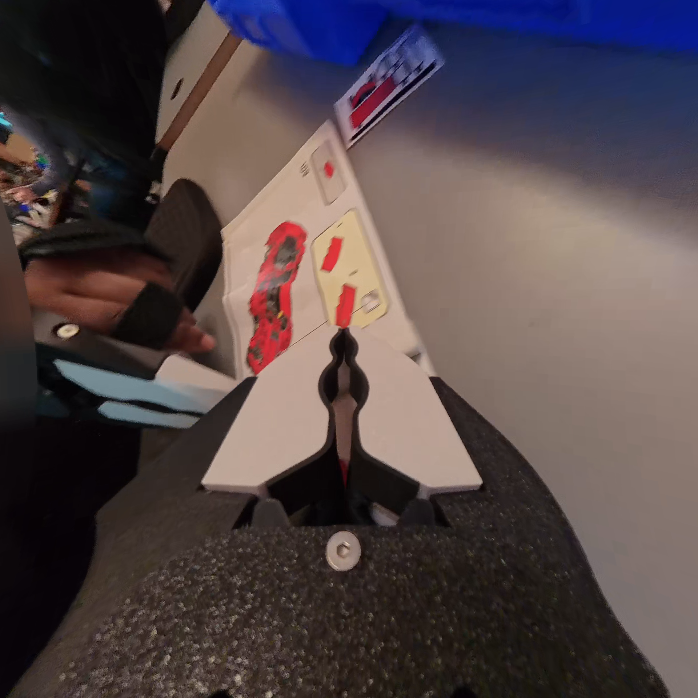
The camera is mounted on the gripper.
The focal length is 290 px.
Input: distance camera the spot at column 325, row 437
(A) 2 inches
(B) 3 inches
Output: B
Input: What's the straight distance from the spot at column 202, row 106 over to the spot at column 355, row 36?
(A) 13 inches
(B) 7 inches
Output: A
Input: distance from camera to the spot at column 535, row 434?
(A) 6 inches
(B) 4 inches
Output: B
Input: Given the spot at column 29, row 173 and the spot at column 202, row 106, return the one closer to the camera.
(A) the spot at column 29, row 173
(B) the spot at column 202, row 106
Output: B
Input: Measure how far the spot at column 535, row 434 and the spot at column 325, row 437 are from each other.
(A) 3 inches
(B) 1 inch
(C) 5 inches
(D) 2 inches
Output: A
Input: What is the distance between the camera and the spot at column 359, row 376?
(A) 2 inches
(B) 4 inches
Output: B
Input: Estimate the real-world distance between the spot at column 359, row 376 and the spot at column 397, row 219.
(A) 7 inches
(B) 11 inches
(C) 4 inches
Output: C
Input: Would the spot at column 397, row 219 be more than 3 inches from the camera in this shot?
(A) Yes
(B) No
Output: A
